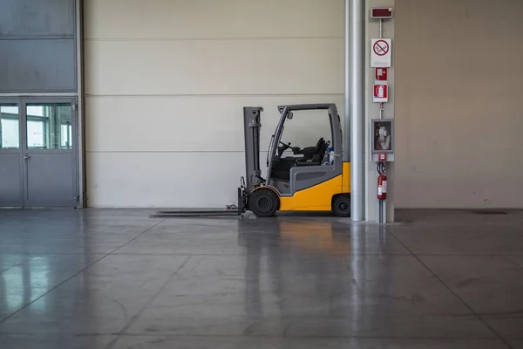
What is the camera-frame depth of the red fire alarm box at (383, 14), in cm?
918.0
